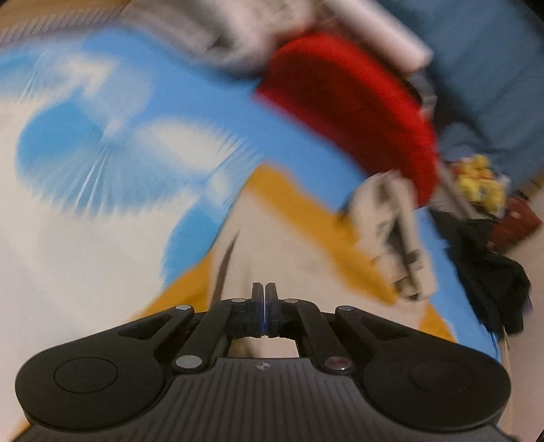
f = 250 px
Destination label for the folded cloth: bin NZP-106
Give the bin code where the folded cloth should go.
NZP-106
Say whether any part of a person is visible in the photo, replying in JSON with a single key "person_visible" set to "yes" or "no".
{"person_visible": "yes"}
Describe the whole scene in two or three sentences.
A black two-fingered gripper reaches in from the bottom over a bed-like surface covered with a blue and white patterned sheet. A beige cloth with mustard-yellow edges lies under the gripper, and a rounded red item and other bundled fabrics sit further back. A person with dark hair is partly visible, blurred, at the right edge.
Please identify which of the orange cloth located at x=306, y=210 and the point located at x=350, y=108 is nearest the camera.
orange cloth
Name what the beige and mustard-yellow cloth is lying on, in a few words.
A blue and white patterned sheet
